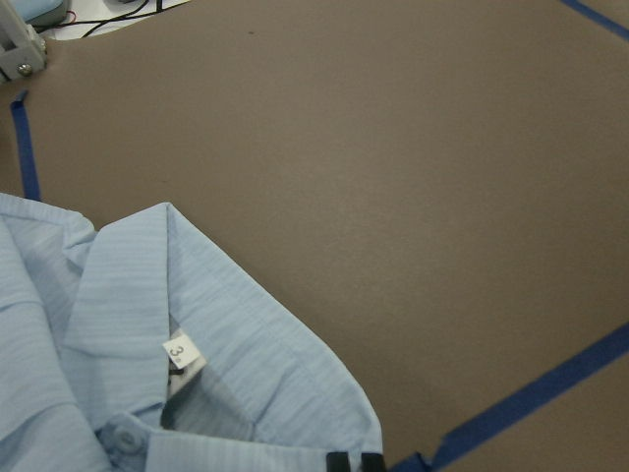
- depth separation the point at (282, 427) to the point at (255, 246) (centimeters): 6.8
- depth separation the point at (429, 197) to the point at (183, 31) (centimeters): 12.2
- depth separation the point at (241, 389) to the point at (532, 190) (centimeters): 5.7
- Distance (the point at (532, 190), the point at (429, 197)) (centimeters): 5.5
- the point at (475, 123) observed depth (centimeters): 27.9
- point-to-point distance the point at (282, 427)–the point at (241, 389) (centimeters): 2.4
